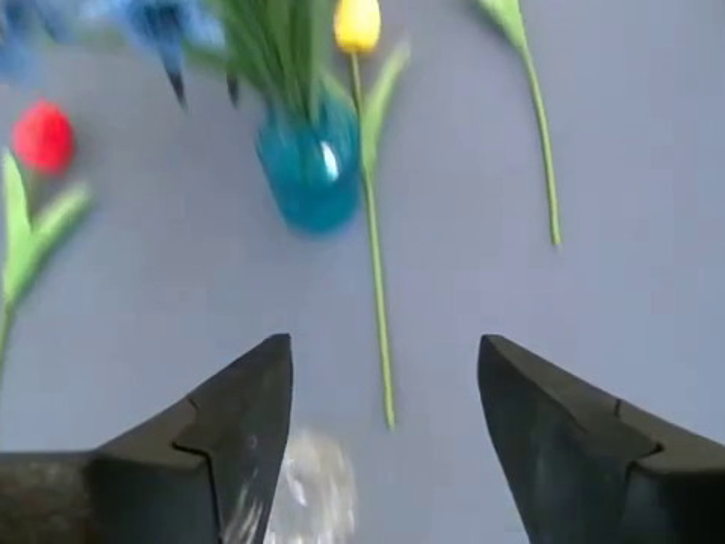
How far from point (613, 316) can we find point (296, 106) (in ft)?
0.837

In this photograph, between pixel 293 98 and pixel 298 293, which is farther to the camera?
pixel 298 293

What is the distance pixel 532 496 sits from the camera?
8.3cm

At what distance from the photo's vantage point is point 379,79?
392 millimetres

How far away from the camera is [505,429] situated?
0.302 feet

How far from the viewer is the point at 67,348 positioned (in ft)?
1.087

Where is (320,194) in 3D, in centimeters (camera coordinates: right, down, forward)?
(-2.7, -4.9, 30.6)

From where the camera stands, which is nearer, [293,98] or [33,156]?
[293,98]

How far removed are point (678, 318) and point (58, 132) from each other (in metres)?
0.464

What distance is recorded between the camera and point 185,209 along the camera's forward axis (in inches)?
14.27

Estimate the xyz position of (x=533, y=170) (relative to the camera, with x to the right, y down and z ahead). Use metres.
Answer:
(0.129, -0.077, 0.373)

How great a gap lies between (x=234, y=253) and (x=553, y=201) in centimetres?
23.8

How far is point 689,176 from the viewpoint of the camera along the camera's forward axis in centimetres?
37.2

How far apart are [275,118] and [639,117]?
0.942 feet

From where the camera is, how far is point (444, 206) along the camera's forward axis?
14.36 inches

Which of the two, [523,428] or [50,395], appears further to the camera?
[50,395]

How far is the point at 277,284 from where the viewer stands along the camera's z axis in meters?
0.347
